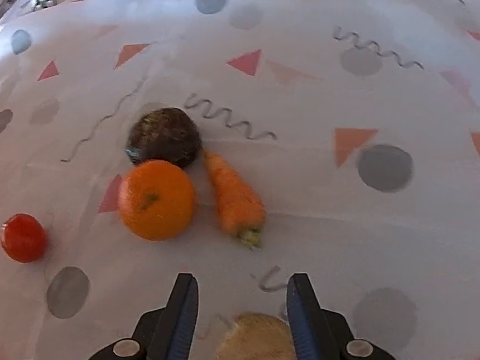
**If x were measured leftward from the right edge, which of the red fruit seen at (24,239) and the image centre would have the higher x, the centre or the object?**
The object

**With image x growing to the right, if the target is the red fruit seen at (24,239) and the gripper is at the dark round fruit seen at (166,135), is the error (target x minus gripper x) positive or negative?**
Negative

